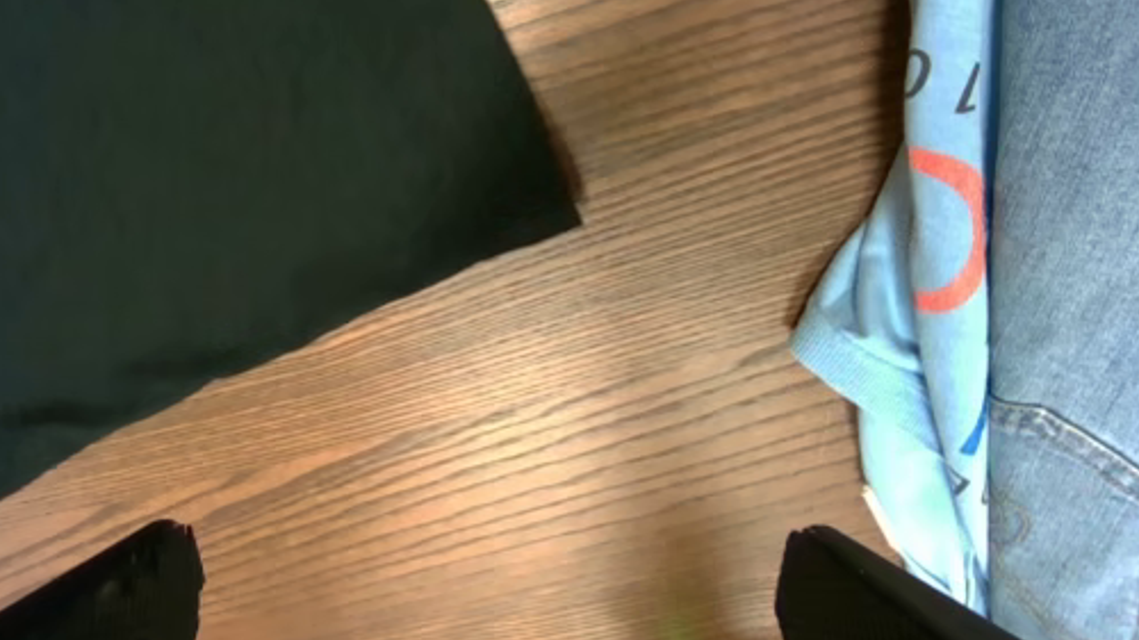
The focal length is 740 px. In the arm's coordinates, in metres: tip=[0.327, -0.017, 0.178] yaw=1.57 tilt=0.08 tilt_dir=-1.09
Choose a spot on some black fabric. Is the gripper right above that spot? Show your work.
Black fabric: pixel (153, 117)
Spot straight below the gripper: (530, 154)
Error right in the image: about -0.137 m
Error up in the image: about 0.010 m
Image right, in the arm's axes = (cos(yaw), sin(yaw)) = (cos(1.57), sin(1.57)) = (0.001, 1.000)
Image up, in the arm's axes = (-sin(yaw), cos(yaw)) = (-1.000, 0.001)
Move = error right * image right + error up * image up = -0.137 * (0.001, 1.000) + 0.010 * (-1.000, 0.001) = (-0.010, -0.137) m
New position = tip + move = (0.327, -0.017) + (-0.010, -0.137) = (0.317, -0.154) m
Length of the move = sqrt((-0.010)^2 + (-0.137)^2) = 0.137 m
Lined up (within 0.02 m)? 0.137 >= 0.02, so no
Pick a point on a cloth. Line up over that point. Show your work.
Cloth: pixel (896, 317)
Spot straight below the gripper: (530, 154)
Error right in the image: about 0.127 m
Error up in the image: about -0.047 m
Image right, in the arm's axes = (cos(yaw), sin(yaw)) = (cos(1.57), sin(1.57)) = (0.001, 1.000)
Image up, in the arm's axes = (-sin(yaw), cos(yaw)) = (-1.000, 0.001)
Move = error right * image right + error up * image up = 0.127 * (0.001, 1.000) + (-0.047) * (-1.000, 0.001) = (0.047, 0.127) m
New position = tip + move = (0.327, -0.017) + (0.047, 0.127) = (0.374, 0.110) m
Length of the move = sqrt(0.047^2 + 0.127^2) = 0.135 m
Lined up before moving (within 0.02 m)? 0.135 >= 0.02, so no
